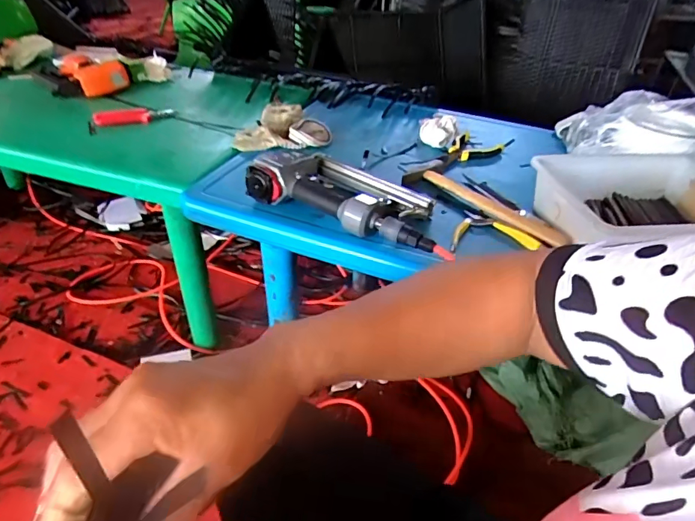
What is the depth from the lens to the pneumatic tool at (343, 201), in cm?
66.7
